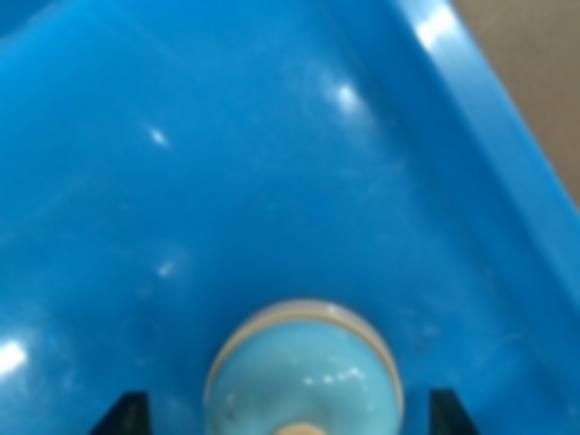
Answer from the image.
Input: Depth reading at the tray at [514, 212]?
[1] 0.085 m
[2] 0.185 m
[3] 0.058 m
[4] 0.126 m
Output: [4]
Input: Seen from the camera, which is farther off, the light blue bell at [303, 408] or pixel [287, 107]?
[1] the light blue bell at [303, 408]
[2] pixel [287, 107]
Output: [2]
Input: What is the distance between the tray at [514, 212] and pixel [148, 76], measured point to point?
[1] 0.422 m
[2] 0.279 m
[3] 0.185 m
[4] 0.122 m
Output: [4]
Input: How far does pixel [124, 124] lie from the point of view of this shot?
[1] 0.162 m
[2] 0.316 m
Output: [1]
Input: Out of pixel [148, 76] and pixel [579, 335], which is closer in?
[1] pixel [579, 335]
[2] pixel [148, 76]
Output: [1]
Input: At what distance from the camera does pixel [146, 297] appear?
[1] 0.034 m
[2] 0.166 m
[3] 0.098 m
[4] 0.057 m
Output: [2]
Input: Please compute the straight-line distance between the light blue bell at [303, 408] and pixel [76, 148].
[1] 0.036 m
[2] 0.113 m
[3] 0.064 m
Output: [2]
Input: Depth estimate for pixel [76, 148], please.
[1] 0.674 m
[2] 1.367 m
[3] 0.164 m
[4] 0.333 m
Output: [3]
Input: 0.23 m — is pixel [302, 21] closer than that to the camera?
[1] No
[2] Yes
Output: [2]
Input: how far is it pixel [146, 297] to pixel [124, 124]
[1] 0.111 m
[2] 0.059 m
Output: [2]
